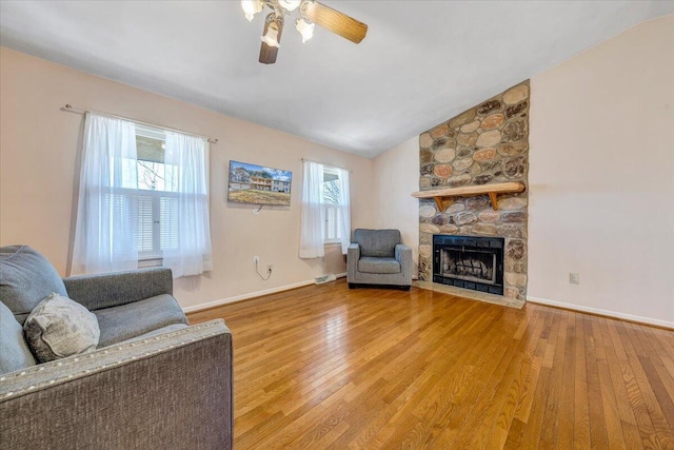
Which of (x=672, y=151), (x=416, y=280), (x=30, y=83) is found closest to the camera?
(x=30, y=83)

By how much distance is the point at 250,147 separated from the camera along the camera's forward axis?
120 inches

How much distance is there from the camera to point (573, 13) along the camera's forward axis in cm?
217

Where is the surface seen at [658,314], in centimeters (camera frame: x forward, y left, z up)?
(234, -315, -88)

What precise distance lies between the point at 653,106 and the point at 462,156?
1.75 meters

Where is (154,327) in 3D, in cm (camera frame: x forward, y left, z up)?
(131, 100, -56)

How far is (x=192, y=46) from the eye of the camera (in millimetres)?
1910

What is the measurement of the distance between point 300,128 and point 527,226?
10.6 feet

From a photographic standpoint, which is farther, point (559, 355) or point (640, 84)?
point (640, 84)

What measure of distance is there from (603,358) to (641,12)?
10.5 feet

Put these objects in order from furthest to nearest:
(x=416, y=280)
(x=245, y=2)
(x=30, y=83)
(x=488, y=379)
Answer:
1. (x=416, y=280)
2. (x=30, y=83)
3. (x=488, y=379)
4. (x=245, y=2)

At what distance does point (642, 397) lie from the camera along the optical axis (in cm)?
140

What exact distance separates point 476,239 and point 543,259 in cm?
76

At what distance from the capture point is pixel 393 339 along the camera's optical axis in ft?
6.72

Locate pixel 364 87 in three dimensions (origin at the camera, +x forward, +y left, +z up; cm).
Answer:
(268, -31, 153)

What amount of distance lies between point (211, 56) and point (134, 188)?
54.3 inches

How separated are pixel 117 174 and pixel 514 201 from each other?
14.5ft

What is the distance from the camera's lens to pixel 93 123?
2.04m

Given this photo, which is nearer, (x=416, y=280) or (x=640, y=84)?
(x=640, y=84)

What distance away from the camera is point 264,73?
2270 mm

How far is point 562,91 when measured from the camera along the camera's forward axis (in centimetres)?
284

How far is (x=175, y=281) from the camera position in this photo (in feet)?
8.27
